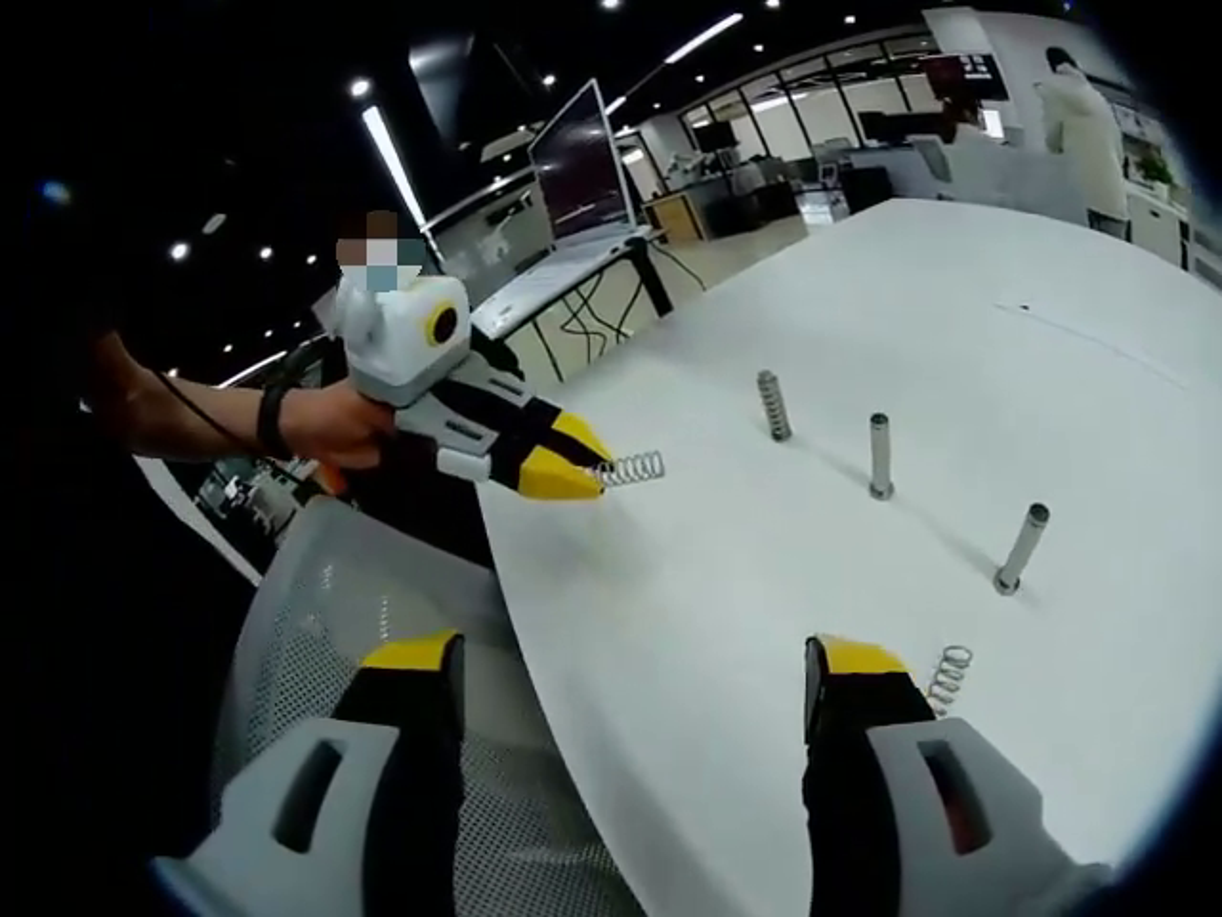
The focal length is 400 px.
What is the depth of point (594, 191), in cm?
50.1
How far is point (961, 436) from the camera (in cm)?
21.2
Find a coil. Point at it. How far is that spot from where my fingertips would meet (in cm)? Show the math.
Where the fingertips would meet: pixel (639, 651), depth ≈ 12.5 cm
Coil: pixel (642, 467), depth ≈ 23.1 cm
Ahead = object depth − fingertip depth = 23.1 − 12.5 = 10.6 cm
Right of the fingertips ≈ 0.5 cm
Down from the fingertips ≈ -6.2 cm
Total distance = √(ahead² + right² + down²) = √(10.6² + 0.5² + (-6.2)²) = 12.3 cm
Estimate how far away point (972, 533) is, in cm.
16.6
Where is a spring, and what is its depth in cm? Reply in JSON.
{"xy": [770, 390], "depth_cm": 26.9}
